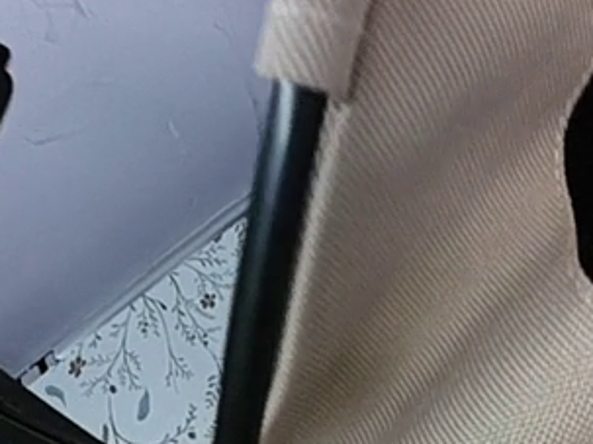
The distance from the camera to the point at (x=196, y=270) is 53.3 cm.
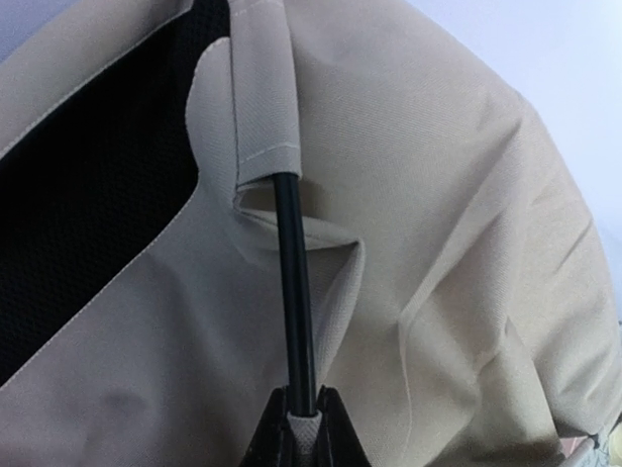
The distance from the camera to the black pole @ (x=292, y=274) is 8.7 cm.
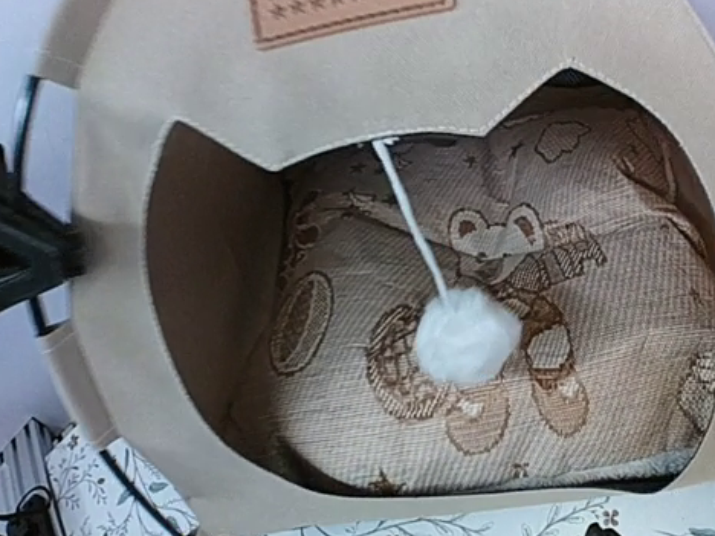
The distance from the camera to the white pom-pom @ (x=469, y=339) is 22.5 cm.
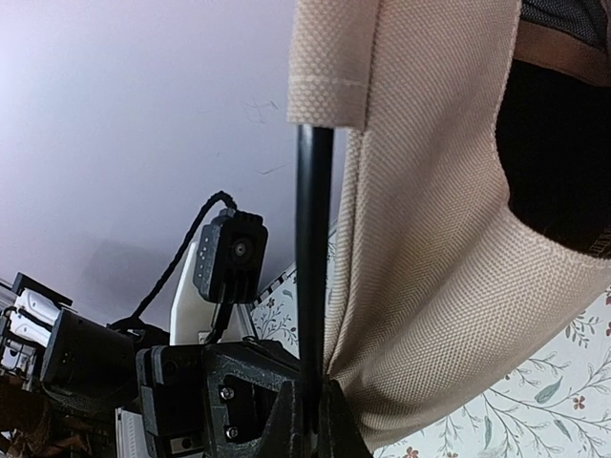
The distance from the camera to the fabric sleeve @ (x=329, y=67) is 5.0 cm.
